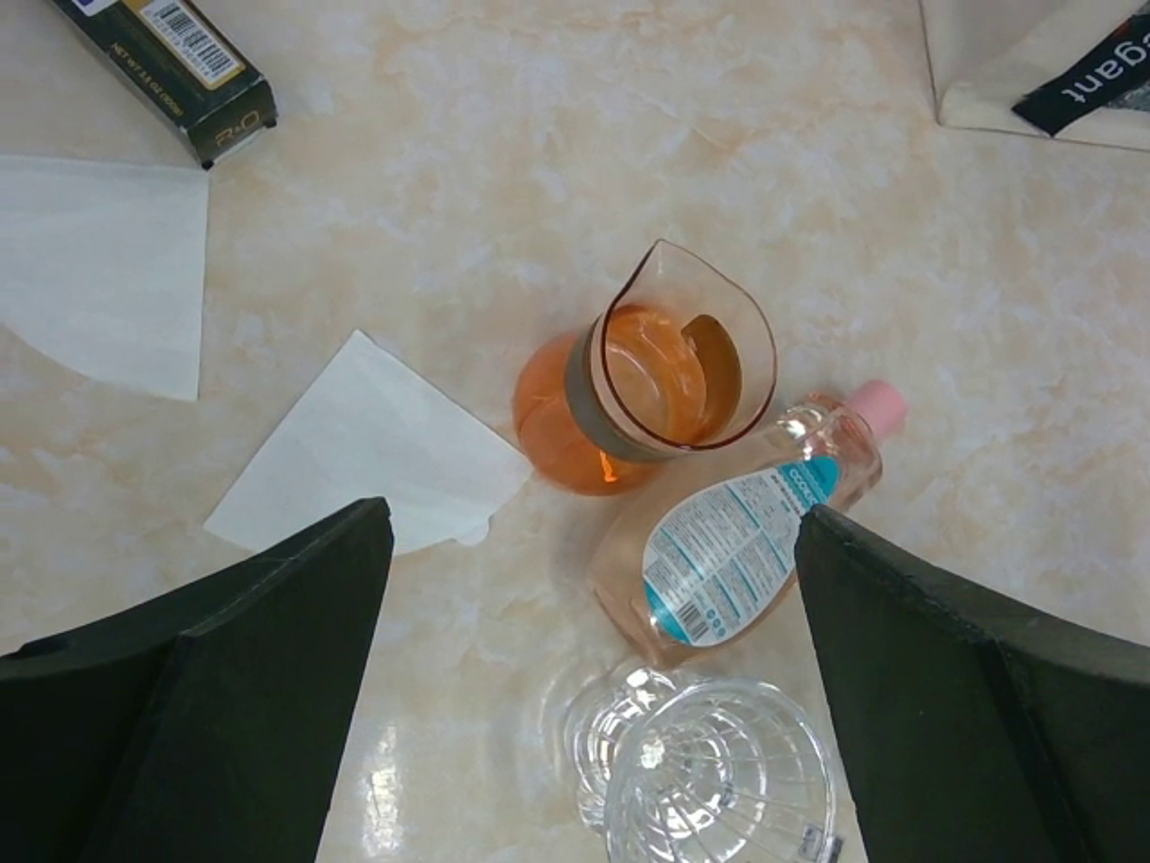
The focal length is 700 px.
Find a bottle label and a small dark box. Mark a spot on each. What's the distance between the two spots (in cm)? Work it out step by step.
Bottle label: pixel (721, 552), depth ≈ 33.7 cm
Small dark box: pixel (182, 63), depth ≈ 31.0 cm
Offset across the image ≈ 33.1 cm
Depth offset = 33.7 − 31.0 = 2.7 cm
Straight-line distance = √(offset across the image² + depth offset²) = √(33.1² + 2.7²) = 33.2 cm
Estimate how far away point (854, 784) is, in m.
0.12
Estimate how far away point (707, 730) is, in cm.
34.9
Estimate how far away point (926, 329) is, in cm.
45.8
